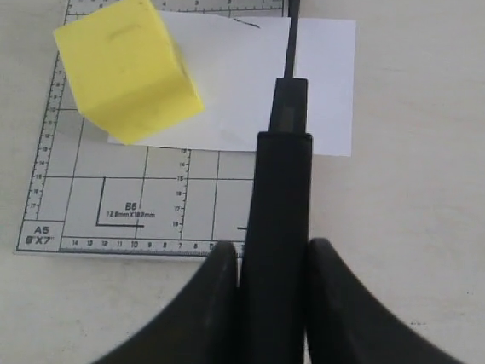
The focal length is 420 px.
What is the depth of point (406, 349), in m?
0.066
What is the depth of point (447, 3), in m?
0.328
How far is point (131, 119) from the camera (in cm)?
26.1
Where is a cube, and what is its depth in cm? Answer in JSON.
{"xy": [131, 83], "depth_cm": 23.4}
